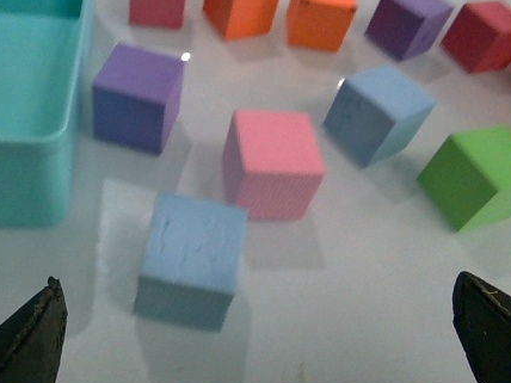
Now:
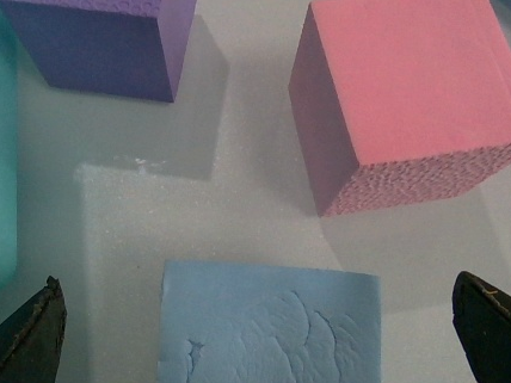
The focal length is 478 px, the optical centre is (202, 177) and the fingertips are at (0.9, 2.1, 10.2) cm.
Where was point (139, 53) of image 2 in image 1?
[151, 122]
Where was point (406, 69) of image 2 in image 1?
[271, 140]
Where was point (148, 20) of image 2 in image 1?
[161, 104]
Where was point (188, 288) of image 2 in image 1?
[167, 202]
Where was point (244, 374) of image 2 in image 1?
[186, 233]
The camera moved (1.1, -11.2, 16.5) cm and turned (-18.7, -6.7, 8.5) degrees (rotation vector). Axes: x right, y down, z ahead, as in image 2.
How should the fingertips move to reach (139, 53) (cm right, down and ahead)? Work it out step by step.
Same point in image 1: (151, 122)
Lens distortion: small
With the camera's turn undone = (151, 122) rotated by (18.7, 6.7, -8.5) degrees = (185, -42)
Shift in y = -42 - 53 = -95 px
Pixels from centre = -42 - 177 = -219 px
Depth = (focal length · move down - pixels from centre · move ahead) / shift = (478 · (-11.2) - (-219) · 16.5) / (-95) = (-5353.6 - (-3613.5)) / (-95) = -1740.1 / (-95) = 18.3 cm
Right of the camera = (x - centre x) · depth / focal length = (139 - 202) · 18.3 / 478 = -2.4 cm
Down from the camera = (y - centre y) · depth / focal length = (53 - 177) · 18.3 / 478 = -4.7 cm
Offset = (right, down, depth) - fingertips = (-2.4, -4.7, 18.3) - (0.9, 2.1, 10.2) = (-3.3, -6.8, 8.1) cm
Between the fingers? no
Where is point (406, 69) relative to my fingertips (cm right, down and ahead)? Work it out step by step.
Same point in image 1: (271, 140)
Lens distortion: small
With the camera's turn undone = (271, 140) rotated by (18.7, 6.7, -8.5) degrees = (319, -46)
Shift in y = -46 - 69 = -115 px
Pixels from centre = -46 - 177 = -223 px
Depth = (focal length · move down - pixels from centre · move ahead) / shift = (478 · (-11.2) - (-223) · 16.5) / (-115) = (-5353.6 - (-3679.5)) / (-115) = -1674.1 / (-115) = 14.6 cm
Right of the camera = (x - centre x) · depth / focal length = (406 - 202) · 14.6 / 478 = 6.2 cm
Down from the camera = (y - centre y) · depth / focal length = (69 - 177) · 14.6 / 478 = -3.3 cm
Offset = (right, down, depth) - fingertips = (6.2, -3.3, 14.6) - (0.9, 2.1, 10.2) = (5.3, -5.4, 4.4) cm
Between the fingers? no
